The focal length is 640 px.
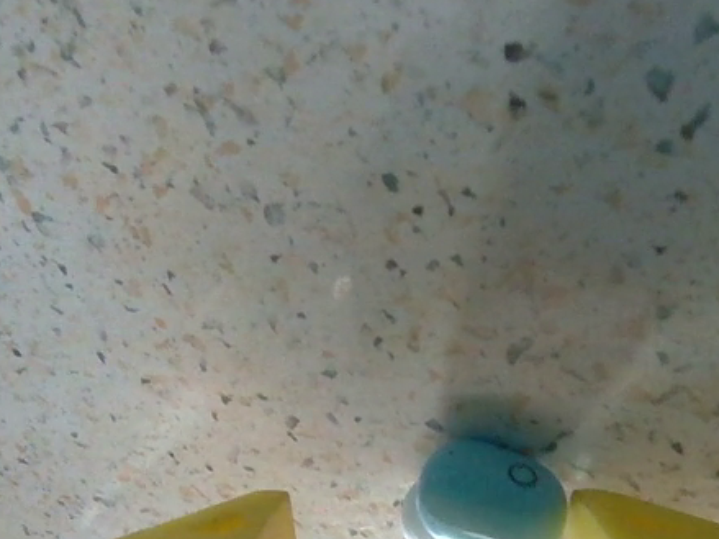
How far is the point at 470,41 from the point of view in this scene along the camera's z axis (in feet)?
0.21

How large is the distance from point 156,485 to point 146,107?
0.284ft

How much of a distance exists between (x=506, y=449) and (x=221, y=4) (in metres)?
0.07

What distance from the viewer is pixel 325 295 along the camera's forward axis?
9.0 cm

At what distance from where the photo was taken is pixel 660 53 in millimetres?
58

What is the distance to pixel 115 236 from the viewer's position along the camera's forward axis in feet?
0.33

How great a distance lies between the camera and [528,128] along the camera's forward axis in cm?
6.6

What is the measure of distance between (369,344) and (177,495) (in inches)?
2.76

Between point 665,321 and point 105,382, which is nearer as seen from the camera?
point 665,321

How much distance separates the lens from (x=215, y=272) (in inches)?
3.78

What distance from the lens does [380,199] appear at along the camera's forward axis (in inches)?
3.08

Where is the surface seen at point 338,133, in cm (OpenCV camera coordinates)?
(-0.2, -1.6, 7.6)

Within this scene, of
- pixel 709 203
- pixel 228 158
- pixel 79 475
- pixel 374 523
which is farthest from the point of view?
pixel 79 475

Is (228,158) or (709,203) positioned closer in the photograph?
(709,203)

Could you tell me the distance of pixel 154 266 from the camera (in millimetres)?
100

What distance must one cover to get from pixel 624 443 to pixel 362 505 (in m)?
0.05

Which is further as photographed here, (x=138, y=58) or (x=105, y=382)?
(x=105, y=382)

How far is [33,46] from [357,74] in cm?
4.5

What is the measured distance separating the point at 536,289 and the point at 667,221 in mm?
17

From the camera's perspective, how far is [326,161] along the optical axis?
0.08 m

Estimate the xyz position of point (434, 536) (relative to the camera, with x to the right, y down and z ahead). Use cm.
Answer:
(1.1, 3.9, 9.3)

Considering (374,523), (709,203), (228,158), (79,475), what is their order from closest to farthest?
1. (709,203)
2. (228,158)
3. (374,523)
4. (79,475)

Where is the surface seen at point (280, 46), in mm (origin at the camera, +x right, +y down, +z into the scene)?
(-9, -25, 73)
